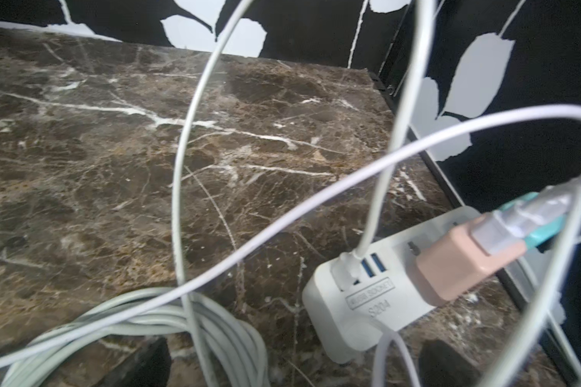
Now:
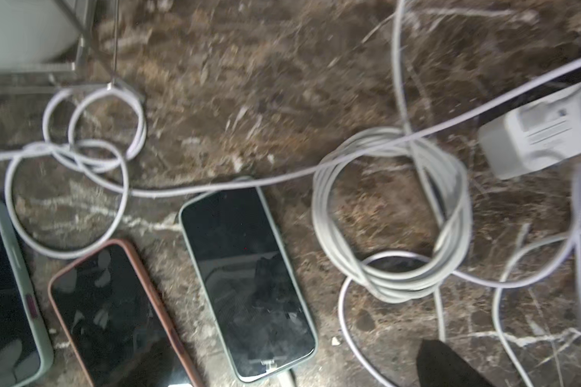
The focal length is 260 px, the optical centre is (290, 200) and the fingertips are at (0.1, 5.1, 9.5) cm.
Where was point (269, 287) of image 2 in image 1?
out of view
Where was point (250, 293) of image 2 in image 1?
out of view
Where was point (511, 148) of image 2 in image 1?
[329, 315]
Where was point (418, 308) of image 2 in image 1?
out of view
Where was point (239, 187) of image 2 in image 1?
out of view
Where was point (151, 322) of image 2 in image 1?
out of view
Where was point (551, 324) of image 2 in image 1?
out of view
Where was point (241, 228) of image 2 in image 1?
out of view
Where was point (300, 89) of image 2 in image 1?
[58, 234]
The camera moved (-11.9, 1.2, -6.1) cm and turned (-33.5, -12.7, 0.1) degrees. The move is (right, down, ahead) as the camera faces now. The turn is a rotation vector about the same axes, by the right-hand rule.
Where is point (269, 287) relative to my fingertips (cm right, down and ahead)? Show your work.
Match in image 1: out of view, so can't triangulate
Depth by eye ≈ 21.3 cm
Right of the camera ≈ -1.7 cm
Down from the camera ≈ 6.6 cm
Offset = (right, down, depth) - fingertips = (-1.7, 6.6, 21.3) - (0.1, 5.1, 9.5) = (-1.8, 1.5, 11.8) cm
Between the fingers? no
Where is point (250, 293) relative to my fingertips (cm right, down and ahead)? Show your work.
Match in image 1: out of view, so can't triangulate
Depth by eye ≈ 21.4 cm
Right of the camera ≈ -3.3 cm
Down from the camera ≈ 7.1 cm
Offset = (right, down, depth) - fingertips = (-3.3, 7.1, 21.4) - (0.1, 5.1, 9.5) = (-3.4, 2.0, 11.9) cm
Between the fingers? no
